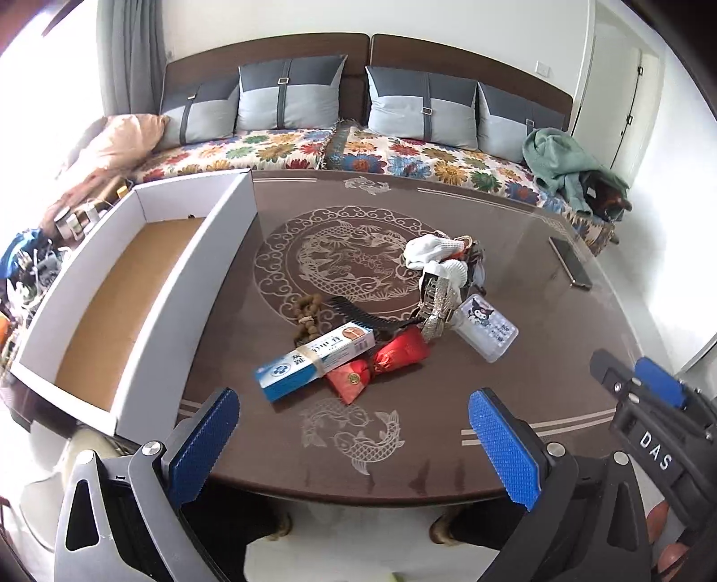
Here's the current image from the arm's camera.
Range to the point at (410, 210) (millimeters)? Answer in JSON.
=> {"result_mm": 561}
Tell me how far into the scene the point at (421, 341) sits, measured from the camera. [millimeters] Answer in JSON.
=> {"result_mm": 326}
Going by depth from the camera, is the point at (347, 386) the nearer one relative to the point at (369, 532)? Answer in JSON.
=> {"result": true}
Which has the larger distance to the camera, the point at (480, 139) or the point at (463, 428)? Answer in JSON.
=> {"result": "point at (480, 139)"}
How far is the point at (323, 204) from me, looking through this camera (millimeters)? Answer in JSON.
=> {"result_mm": 555}
